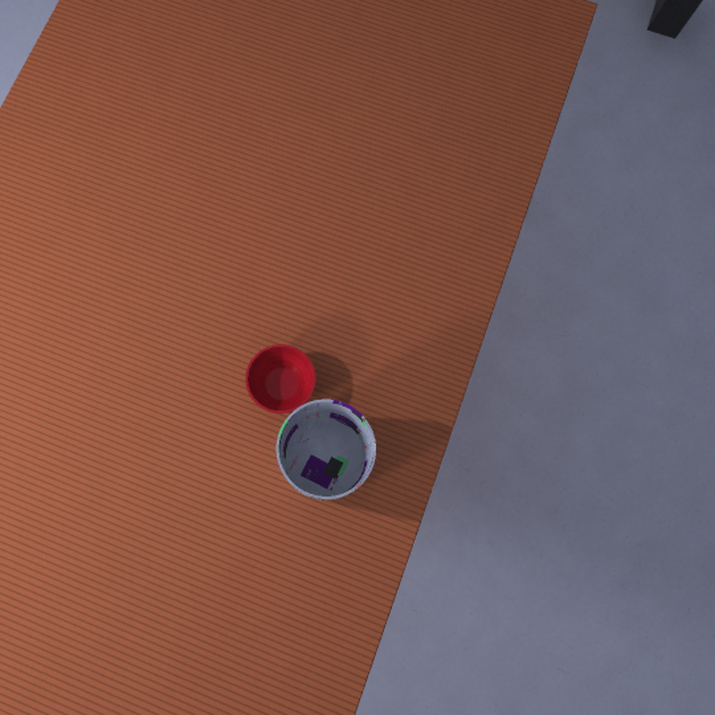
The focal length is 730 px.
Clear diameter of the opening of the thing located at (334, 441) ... 13.2 centimeters
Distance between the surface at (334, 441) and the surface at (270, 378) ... 14.2 centimeters
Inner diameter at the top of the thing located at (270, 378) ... 10.0 centimeters
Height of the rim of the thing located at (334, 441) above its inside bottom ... 11.1 centimeters
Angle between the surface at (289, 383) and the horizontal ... 0 deg
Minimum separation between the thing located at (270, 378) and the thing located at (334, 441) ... 1.2 centimeters
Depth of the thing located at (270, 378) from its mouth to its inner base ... 4.1 centimeters
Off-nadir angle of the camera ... 14 deg
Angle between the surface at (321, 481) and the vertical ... 90 deg
